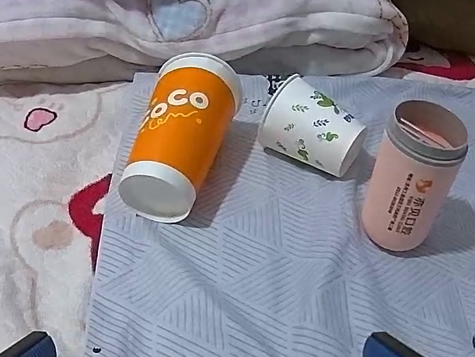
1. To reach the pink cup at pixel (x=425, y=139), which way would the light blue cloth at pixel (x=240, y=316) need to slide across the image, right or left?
right
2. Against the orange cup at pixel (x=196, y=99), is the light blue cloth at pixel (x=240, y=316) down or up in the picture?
down
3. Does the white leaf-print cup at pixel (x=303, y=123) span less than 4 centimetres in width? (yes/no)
No.
